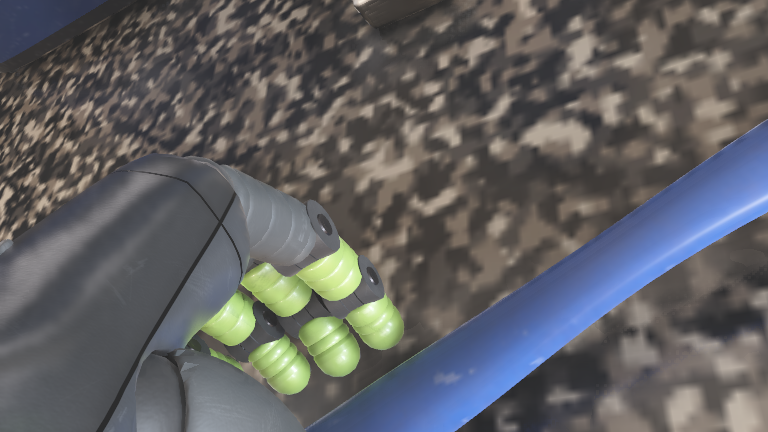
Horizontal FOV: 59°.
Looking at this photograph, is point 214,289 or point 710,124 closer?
point 214,289

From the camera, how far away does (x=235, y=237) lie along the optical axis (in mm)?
128

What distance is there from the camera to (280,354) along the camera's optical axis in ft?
0.682

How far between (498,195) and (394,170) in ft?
0.159

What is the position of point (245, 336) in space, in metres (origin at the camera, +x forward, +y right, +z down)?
(0.203, -0.041, 0.036)

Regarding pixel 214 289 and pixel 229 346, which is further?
pixel 229 346

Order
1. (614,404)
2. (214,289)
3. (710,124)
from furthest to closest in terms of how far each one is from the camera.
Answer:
1. (710,124)
2. (614,404)
3. (214,289)

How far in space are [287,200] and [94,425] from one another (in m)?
0.094

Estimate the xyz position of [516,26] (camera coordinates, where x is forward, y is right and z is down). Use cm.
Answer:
(26.3, 5.1, -7.3)

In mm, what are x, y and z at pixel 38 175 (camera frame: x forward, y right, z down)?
(433, -218, -26)

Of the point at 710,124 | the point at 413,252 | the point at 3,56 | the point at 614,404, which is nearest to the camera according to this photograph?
the point at 614,404

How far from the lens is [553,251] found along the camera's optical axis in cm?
21.0

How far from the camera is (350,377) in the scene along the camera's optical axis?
231mm

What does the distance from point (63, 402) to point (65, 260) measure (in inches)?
1.00

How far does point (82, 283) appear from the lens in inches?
3.66

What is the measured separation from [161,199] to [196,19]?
325 millimetres

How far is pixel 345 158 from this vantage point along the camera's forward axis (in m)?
0.282

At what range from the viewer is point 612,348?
18.7 centimetres

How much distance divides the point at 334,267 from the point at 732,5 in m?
0.150

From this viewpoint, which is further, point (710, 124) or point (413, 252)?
point (413, 252)

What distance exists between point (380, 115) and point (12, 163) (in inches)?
12.17

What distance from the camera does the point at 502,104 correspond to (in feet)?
0.816

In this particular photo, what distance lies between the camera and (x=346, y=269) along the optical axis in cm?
18.8
